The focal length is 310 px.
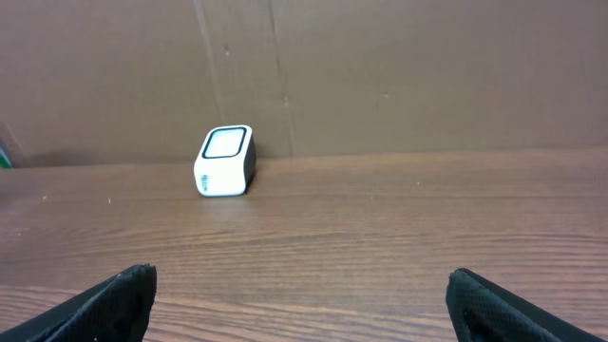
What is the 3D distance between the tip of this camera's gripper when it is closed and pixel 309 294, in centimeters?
25.2

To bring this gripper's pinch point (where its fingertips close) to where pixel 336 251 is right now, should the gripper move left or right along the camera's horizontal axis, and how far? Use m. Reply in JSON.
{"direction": "right", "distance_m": 0.044}

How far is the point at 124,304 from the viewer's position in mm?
80

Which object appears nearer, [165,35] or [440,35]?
[440,35]

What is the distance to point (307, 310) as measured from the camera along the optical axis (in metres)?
0.309

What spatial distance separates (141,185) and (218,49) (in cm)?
31.6

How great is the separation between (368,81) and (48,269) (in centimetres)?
58.0

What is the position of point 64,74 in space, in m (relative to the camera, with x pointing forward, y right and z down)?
(0.699, -0.544, -0.218)

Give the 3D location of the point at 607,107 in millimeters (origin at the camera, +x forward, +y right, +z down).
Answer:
(518, 519, -105)

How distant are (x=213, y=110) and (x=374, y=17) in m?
0.369

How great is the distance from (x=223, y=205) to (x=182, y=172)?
0.664 feet

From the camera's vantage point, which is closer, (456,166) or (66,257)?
(66,257)

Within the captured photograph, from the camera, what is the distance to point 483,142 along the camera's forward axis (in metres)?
0.583

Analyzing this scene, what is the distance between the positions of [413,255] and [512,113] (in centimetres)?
37.2

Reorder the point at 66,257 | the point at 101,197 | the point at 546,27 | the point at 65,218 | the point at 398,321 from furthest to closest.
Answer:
the point at 101,197 → the point at 65,218 → the point at 546,27 → the point at 66,257 → the point at 398,321

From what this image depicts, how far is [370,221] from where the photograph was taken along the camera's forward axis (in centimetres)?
42.6

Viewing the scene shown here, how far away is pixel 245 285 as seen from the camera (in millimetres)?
348

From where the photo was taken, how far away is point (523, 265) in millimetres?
325

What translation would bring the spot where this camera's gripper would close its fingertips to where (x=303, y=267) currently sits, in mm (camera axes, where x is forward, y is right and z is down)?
(269, 3, 80)

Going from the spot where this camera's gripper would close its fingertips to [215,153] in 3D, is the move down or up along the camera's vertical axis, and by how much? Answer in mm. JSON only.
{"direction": "up", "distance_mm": 64}

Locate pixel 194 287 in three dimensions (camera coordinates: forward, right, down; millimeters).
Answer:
(355, -124, 136)

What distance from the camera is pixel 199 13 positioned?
1.897 feet

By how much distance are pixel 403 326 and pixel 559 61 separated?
0.512 m

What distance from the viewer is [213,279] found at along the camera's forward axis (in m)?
0.362

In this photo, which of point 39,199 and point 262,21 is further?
point 39,199

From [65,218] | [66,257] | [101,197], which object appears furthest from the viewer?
[101,197]

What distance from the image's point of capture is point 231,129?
0.589 metres
